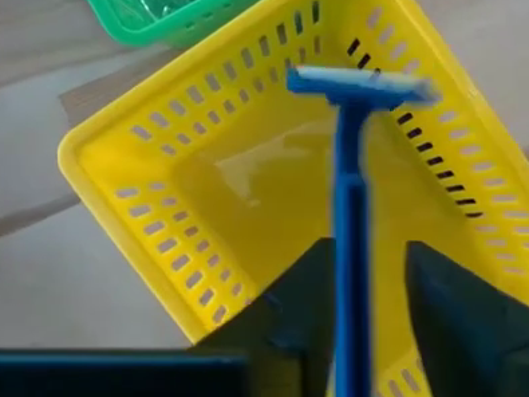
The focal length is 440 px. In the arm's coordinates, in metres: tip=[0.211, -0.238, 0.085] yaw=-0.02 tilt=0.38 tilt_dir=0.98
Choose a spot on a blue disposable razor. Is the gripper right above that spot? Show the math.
Blue disposable razor: pixel (350, 169)
Where the gripper would land: (368, 260)
Offset right in the image ≈ -0.005 m
Offset up in the image ≈ 0.023 m
Image right, in the arm's axes = (cos(yaw), sin(yaw)) = (cos(-0.02), sin(-0.02)) = (1.000, -0.020)
Image up, in the arm's axes = (-sin(yaw), cos(yaw)) = (0.020, 1.000)
Move = offset right × image right + offset up × image up = -0.005 × (1.000, -0.020) + 0.023 × (0.020, 1.000) = (-0.005, 0.023) m
Target = tip + move = (0.211, -0.238) + (-0.005, 0.023) = (0.206, -0.215) m
Distance to move = √((-0.005)² + 0.023²) = 0.024 m
Lined up (within 0.02 m)? 0.024 ≥ 0.02, so no
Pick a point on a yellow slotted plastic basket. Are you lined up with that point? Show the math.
Yellow slotted plastic basket: pixel (232, 181)
Where the gripper would land: (368, 260)
Offset right in the image ≈ -0.034 m
Offset up in the image ≈ 0.017 m
Image right, in the arm's axes = (cos(yaw), sin(yaw)) = (cos(-0.02), sin(-0.02)) = (1.000, -0.020)
Image up, in the arm's axes = (-sin(yaw), cos(yaw)) = (0.020, 1.000)
Move = offset right × image right + offset up × image up = -0.034 × (1.000, -0.020) + 0.017 × (0.020, 1.000) = (-0.034, 0.018) m
Target = tip + move = (0.211, -0.238) + (-0.034, 0.018) = (0.177, -0.220) m
Distance to move = √((-0.034)² + 0.018²) = 0.038 m
Lined up (within 0.02 m)? 0.038 ≥ 0.02, so no
